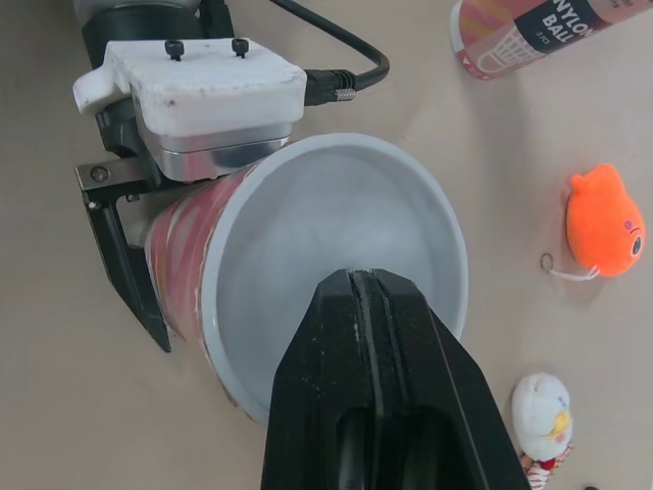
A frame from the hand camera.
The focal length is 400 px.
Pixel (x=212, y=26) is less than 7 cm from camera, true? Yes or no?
No.
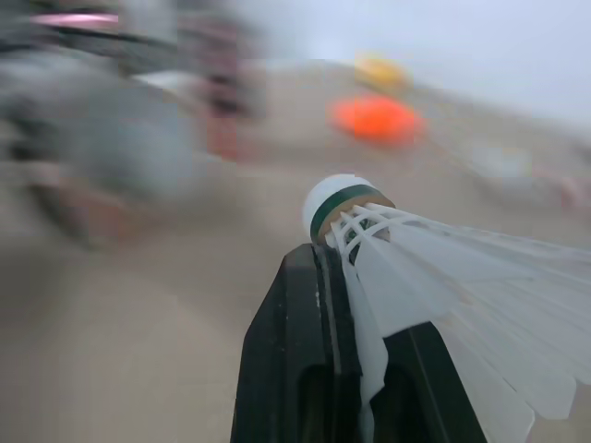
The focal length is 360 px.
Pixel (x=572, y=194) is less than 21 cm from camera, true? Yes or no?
No.
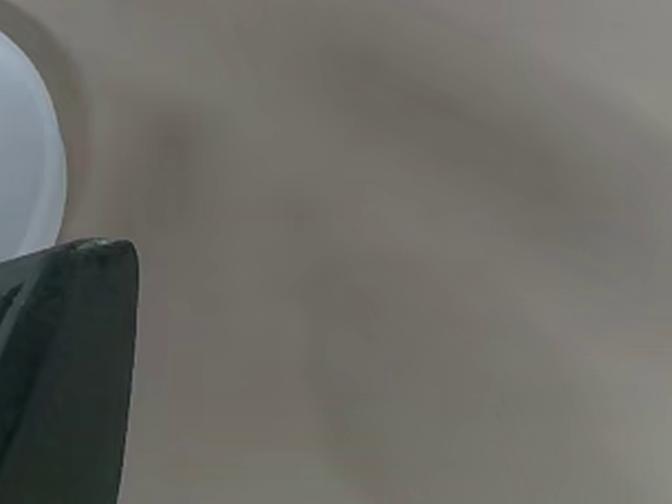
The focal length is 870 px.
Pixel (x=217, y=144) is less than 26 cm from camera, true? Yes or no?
Yes.
